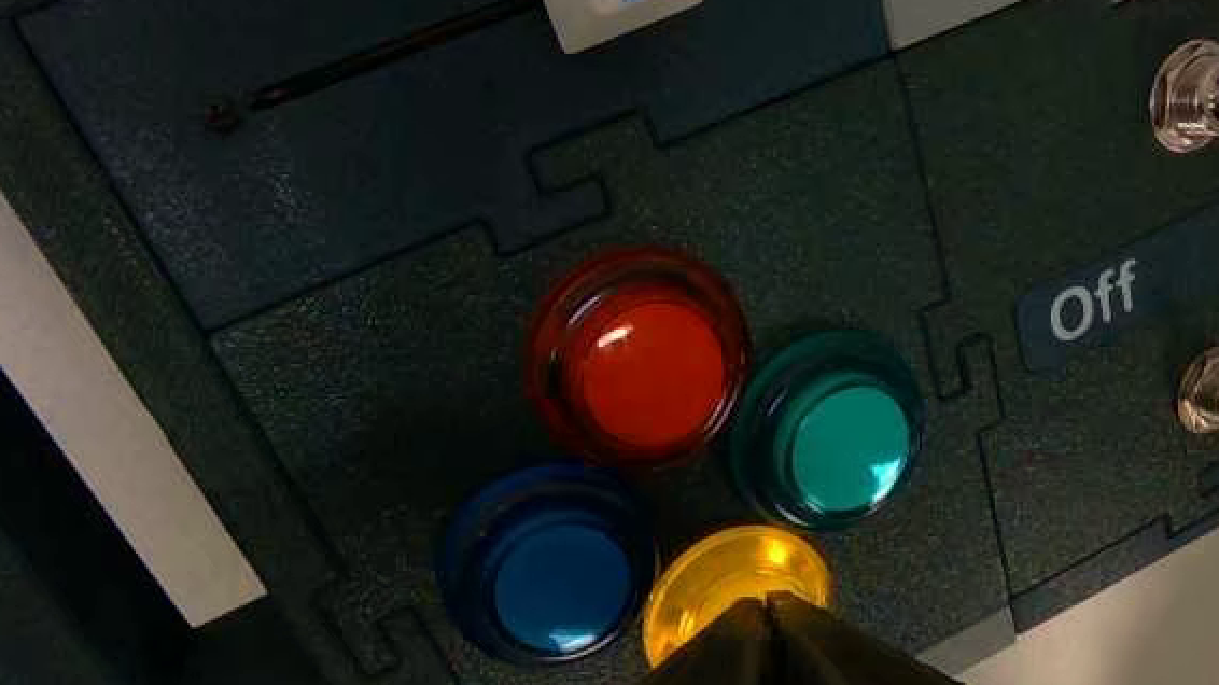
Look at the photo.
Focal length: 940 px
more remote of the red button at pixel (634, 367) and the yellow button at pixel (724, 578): the yellow button
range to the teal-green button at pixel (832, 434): 13.7 centimetres
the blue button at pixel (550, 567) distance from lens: 13.0 centimetres
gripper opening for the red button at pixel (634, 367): 3.1 centimetres
